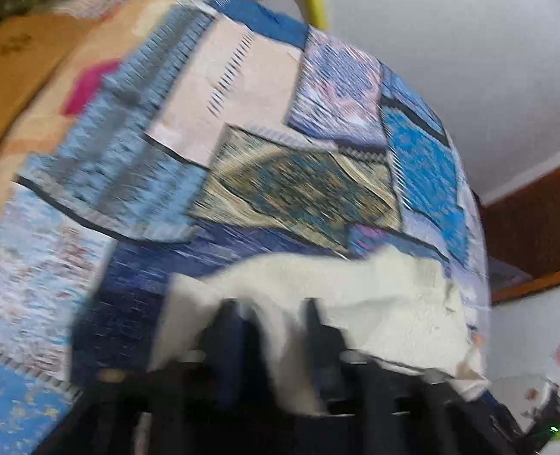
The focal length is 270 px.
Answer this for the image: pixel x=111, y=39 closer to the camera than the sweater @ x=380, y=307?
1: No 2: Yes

1

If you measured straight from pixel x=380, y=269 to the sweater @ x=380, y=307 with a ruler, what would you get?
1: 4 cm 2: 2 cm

1

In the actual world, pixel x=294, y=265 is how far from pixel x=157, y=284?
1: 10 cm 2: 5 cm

1

